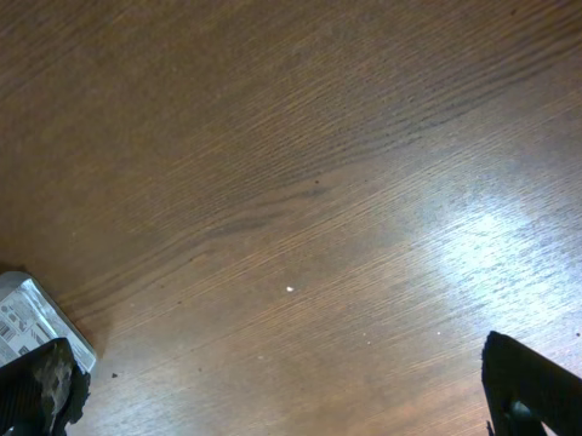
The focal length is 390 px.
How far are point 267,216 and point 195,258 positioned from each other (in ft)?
0.219

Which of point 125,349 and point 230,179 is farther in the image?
point 125,349

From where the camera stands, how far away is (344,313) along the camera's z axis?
33.0 centimetres

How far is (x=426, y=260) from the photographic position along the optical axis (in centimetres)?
31.5

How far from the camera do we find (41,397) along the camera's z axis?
7.3 cm

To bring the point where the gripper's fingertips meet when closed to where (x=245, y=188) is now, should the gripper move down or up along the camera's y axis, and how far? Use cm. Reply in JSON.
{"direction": "up", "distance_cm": 5.6}

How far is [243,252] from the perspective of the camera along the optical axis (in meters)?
0.306

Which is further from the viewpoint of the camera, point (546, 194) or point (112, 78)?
point (546, 194)

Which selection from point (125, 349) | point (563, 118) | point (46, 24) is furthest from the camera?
point (125, 349)

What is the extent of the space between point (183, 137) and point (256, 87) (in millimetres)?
61

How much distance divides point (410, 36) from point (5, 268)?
349 millimetres

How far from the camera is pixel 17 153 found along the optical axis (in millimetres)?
270

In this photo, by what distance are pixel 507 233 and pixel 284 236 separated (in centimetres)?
17.0

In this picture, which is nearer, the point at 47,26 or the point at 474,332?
the point at 47,26

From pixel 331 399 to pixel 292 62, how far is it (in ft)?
0.954

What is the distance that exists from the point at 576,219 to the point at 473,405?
0.616 feet

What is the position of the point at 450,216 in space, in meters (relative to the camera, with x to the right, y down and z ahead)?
(0.119, -0.001, 0.302)

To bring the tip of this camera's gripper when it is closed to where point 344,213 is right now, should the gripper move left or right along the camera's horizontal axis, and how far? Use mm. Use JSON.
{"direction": "right", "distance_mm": 46}

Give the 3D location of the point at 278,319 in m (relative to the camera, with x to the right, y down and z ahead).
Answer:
(-0.011, 0.085, 0.330)

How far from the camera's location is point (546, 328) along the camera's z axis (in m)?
0.342

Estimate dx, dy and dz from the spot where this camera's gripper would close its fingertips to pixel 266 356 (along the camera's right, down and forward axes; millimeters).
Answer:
(-16, 87, 249)

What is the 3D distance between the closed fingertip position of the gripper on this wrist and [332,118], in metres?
0.208

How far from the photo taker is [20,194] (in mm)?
281

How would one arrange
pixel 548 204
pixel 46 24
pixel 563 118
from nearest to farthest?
pixel 46 24
pixel 563 118
pixel 548 204

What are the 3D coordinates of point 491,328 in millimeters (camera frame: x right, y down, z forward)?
(168, 93, 341)

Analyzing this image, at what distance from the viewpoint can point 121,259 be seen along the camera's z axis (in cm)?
30.4

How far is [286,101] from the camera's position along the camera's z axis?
266mm
